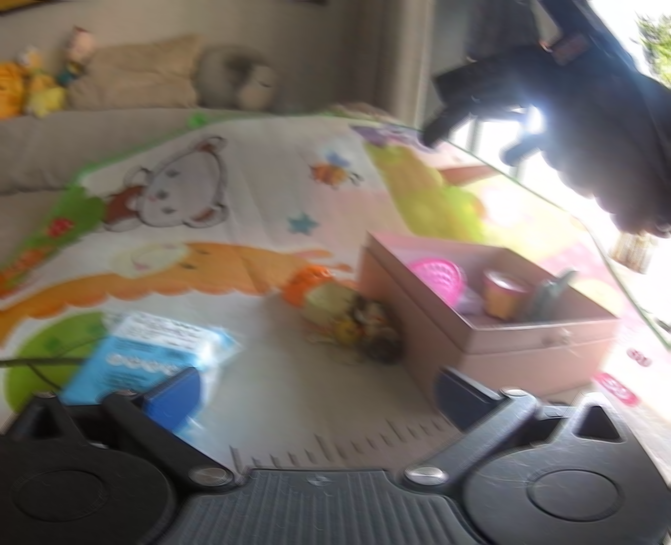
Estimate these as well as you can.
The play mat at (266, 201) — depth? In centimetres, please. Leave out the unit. 59.8
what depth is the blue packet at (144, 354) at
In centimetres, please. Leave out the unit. 17.3
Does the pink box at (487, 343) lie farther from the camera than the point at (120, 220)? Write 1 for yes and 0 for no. 0
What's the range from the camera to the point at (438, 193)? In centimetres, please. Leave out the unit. 59.8
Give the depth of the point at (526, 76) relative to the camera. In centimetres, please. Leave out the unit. 18.3
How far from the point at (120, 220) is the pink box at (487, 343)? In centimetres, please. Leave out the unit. 62.4
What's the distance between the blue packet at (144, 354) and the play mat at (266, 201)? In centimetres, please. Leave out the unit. 45.6
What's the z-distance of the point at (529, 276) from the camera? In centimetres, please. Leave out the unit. 39.4
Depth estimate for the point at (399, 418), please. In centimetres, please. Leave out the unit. 22.7
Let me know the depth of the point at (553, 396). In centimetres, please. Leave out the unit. 26.4
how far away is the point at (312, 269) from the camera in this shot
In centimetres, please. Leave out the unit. 36.1
